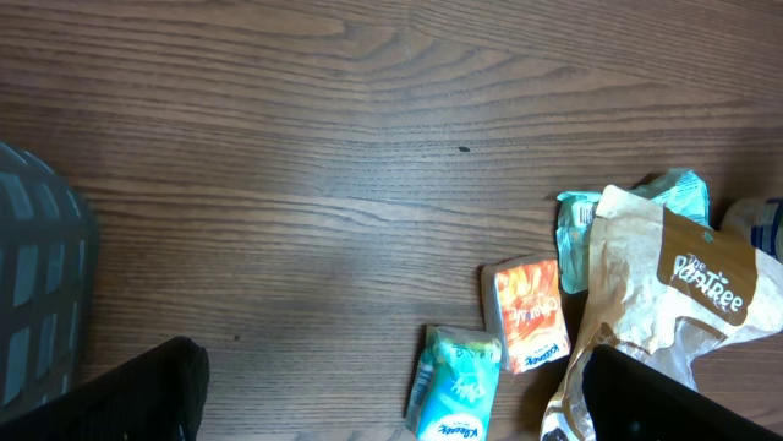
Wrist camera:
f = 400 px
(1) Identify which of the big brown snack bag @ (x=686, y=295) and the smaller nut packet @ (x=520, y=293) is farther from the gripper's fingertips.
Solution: the big brown snack bag
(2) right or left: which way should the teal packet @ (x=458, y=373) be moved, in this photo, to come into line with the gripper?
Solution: left
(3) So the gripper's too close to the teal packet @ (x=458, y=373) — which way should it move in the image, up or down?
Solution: up
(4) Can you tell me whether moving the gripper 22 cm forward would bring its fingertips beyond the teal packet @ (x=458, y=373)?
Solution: yes
